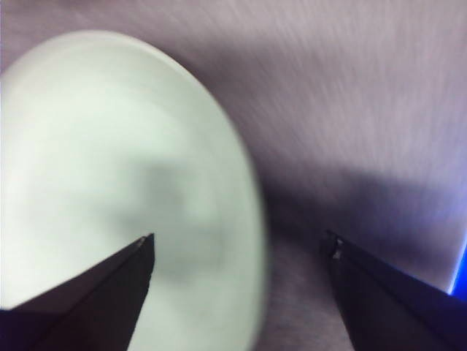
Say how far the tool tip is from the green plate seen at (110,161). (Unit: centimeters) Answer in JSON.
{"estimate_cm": 9}
